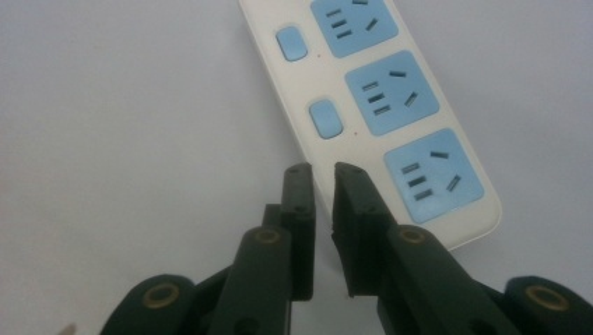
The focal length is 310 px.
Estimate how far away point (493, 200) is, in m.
0.13
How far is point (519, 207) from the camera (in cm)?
15.7
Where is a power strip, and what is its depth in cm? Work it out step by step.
Position in the image: (369, 112)
Edge pixels: (301, 147), (435, 81)
Apparent span = sqrt((435 - 301)^2 + (147 - 81)^2) = 149 px
Real span: about 6.9 cm
Depth = focal length * real span / apparent span = 310 * 6.9 / 149 = 14.4 cm
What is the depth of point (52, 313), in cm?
15.8
